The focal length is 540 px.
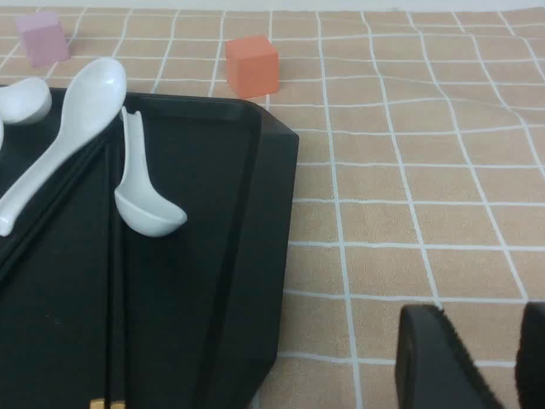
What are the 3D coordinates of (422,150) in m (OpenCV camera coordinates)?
(0.108, -0.039, 0.393)

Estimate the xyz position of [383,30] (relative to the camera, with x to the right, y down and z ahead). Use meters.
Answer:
(0.112, -0.176, 0.550)

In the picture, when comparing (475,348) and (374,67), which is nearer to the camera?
(475,348)

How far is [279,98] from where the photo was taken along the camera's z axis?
443mm

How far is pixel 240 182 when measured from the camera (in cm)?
34.8

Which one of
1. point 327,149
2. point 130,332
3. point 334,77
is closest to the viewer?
point 130,332

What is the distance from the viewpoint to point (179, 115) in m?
0.403

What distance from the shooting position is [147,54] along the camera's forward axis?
0.485m

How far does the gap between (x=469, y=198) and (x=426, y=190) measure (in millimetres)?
27

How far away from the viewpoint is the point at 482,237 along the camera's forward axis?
0.328 meters

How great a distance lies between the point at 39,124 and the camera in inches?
15.20

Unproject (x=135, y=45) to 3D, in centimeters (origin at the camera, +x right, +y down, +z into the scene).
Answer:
(-12.7, -14.8, 49.9)

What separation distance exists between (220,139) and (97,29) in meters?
0.227

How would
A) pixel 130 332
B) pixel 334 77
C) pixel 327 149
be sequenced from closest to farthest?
pixel 130 332 → pixel 327 149 → pixel 334 77

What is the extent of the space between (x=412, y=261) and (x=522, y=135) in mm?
167

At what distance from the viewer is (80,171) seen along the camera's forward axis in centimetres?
35.0

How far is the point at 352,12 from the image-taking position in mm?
579

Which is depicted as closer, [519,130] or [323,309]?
[323,309]

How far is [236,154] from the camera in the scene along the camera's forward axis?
37.1cm

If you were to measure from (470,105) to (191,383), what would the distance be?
0.320m

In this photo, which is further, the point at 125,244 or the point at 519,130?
the point at 519,130

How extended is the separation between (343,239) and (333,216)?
0.021 m

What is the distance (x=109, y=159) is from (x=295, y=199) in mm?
128
